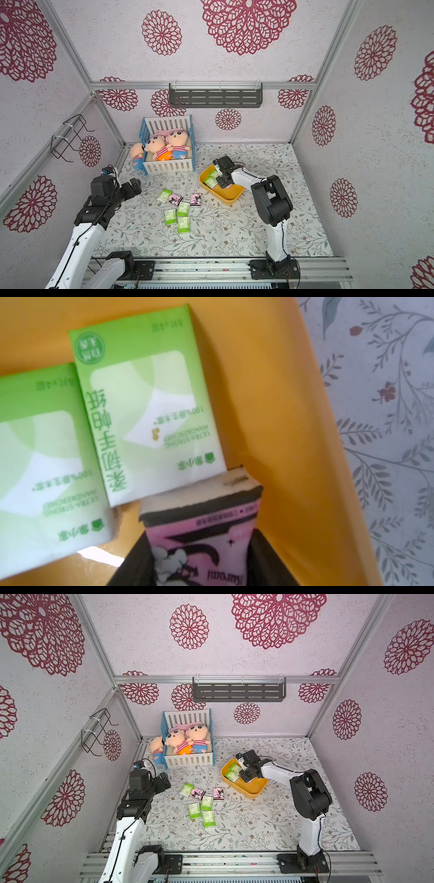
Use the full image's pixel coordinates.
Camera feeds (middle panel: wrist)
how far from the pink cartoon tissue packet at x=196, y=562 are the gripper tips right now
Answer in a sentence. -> The Euclidean distance from the gripper fingertips to the pink cartoon tissue packet at x=196, y=562 is 0.9 in.
